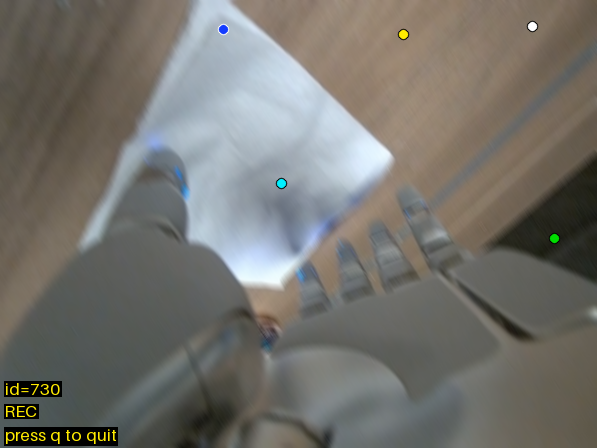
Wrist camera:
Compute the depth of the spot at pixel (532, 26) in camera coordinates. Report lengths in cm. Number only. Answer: 18.1
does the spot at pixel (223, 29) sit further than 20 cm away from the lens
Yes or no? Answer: No.
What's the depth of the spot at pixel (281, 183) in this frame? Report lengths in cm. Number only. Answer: 17.6
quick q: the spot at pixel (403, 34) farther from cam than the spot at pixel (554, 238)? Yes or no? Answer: No.
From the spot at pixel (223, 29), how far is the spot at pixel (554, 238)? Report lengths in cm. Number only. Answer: 51.8
